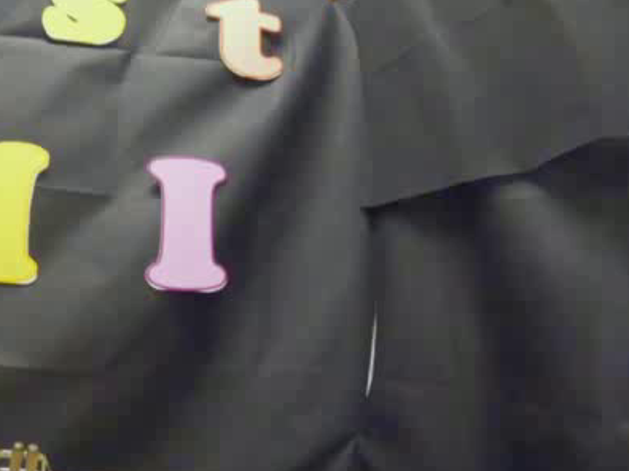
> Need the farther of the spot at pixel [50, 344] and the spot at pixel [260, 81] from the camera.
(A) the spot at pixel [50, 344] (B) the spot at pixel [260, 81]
(B)
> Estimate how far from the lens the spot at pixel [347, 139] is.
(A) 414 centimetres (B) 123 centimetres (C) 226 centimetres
(B)
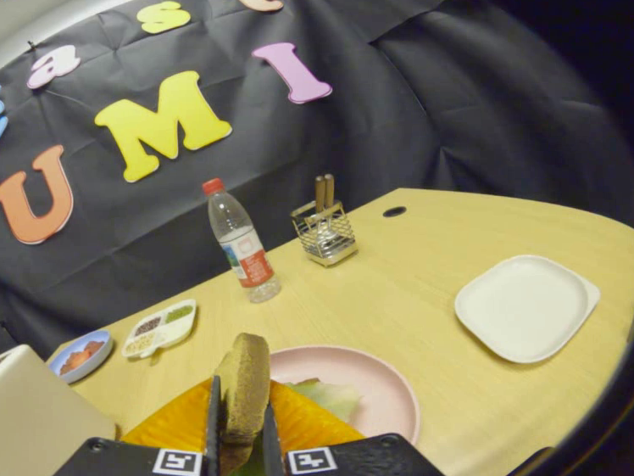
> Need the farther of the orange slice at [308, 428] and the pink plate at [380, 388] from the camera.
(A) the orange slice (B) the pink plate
(B)
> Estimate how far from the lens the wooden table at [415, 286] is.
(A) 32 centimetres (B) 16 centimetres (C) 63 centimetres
(A)
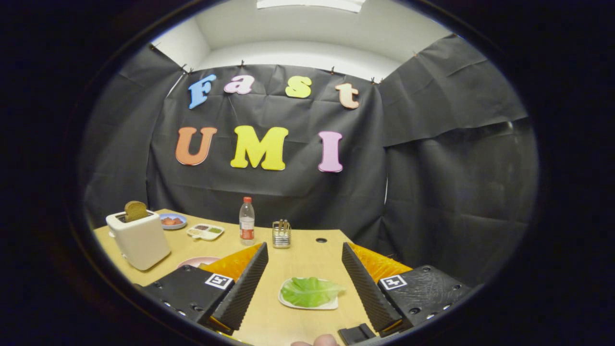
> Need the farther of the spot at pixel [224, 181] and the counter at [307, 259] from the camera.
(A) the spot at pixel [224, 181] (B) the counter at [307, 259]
(A)
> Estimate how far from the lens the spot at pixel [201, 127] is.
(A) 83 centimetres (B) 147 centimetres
(A)
